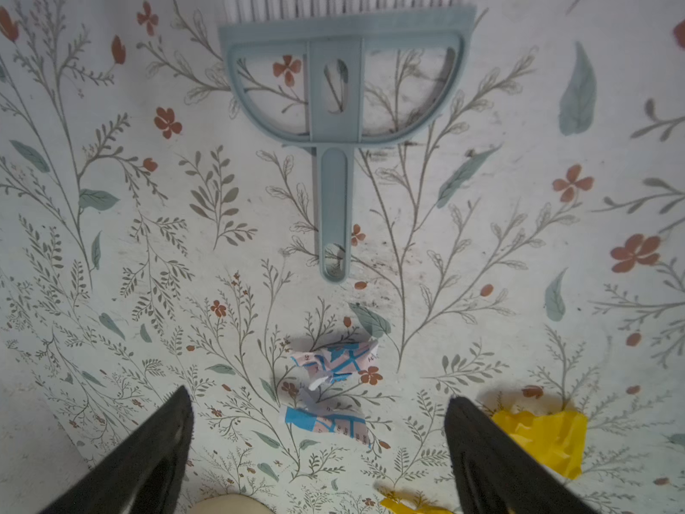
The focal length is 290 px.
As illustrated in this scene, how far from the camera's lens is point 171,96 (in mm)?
151

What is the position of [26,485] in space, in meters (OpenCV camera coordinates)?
(-0.498, 0.338, 0.422)

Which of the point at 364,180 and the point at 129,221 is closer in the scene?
the point at 364,180

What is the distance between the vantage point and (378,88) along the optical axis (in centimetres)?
13.3

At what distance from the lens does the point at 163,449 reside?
2.97 inches

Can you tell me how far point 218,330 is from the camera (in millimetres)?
233

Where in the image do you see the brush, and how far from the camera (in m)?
(335, 200), 0.161 m

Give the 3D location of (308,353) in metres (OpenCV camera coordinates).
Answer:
(-0.025, 0.065, 0.209)

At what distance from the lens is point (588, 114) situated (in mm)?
124

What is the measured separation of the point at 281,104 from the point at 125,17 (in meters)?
0.090

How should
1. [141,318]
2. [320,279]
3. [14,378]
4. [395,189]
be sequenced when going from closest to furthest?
[395,189]
[320,279]
[141,318]
[14,378]

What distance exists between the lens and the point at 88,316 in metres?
0.264

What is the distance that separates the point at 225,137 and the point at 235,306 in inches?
4.58

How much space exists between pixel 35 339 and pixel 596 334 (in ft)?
1.691

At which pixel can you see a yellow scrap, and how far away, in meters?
(544, 438), 0.187 meters

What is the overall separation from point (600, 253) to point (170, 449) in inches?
7.64

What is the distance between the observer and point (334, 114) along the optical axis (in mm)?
140

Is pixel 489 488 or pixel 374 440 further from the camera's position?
pixel 374 440

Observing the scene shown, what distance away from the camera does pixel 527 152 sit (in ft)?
0.440
